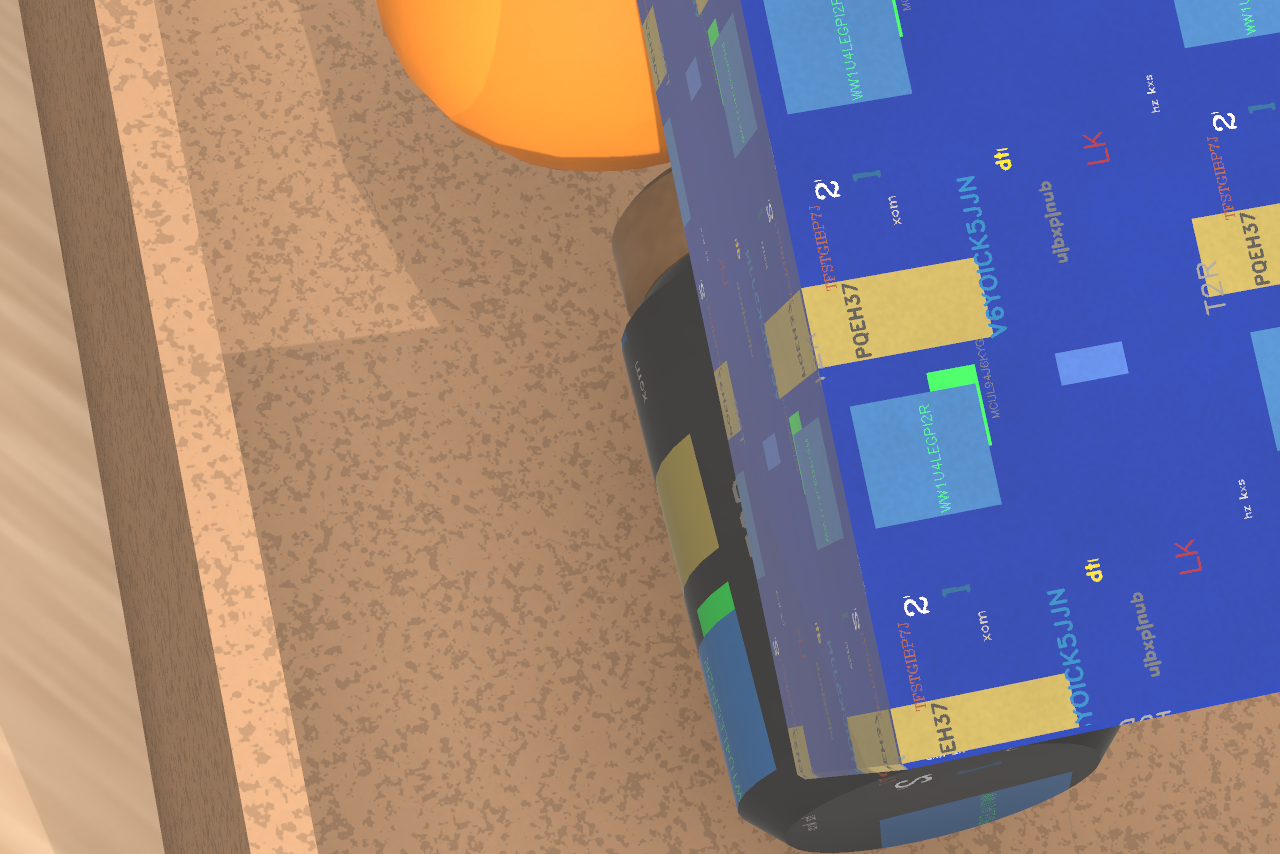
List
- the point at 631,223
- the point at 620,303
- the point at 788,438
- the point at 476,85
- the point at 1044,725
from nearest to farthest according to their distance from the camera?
1. the point at 1044,725
2. the point at 788,438
3. the point at 476,85
4. the point at 631,223
5. the point at 620,303

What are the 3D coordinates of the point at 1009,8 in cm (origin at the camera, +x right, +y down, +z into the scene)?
(4.5, -5.1, 34.3)

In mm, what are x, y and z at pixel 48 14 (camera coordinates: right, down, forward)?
(-91, -63, 433)

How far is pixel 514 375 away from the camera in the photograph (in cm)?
47.8

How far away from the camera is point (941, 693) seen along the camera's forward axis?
33.0cm

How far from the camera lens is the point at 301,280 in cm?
47.8

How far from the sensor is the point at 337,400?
0.470 metres

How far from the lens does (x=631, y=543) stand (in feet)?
1.540

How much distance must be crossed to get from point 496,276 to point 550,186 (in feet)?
0.068

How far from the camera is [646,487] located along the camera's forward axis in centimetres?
47.4

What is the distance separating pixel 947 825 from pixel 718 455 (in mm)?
71

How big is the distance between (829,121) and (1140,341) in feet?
0.151

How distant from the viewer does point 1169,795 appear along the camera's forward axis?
469mm

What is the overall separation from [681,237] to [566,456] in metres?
0.051

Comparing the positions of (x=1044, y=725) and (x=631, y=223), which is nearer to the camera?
(x=1044, y=725)

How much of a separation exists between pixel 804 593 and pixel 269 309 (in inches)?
5.73

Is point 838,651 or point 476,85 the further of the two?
point 476,85

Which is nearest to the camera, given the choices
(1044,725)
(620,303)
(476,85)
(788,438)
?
(1044,725)

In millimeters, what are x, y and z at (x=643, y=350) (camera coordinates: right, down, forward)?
(1, -12, 444)

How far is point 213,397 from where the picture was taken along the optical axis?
0.339 metres

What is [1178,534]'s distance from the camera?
1.105ft

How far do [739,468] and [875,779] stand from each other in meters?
0.052
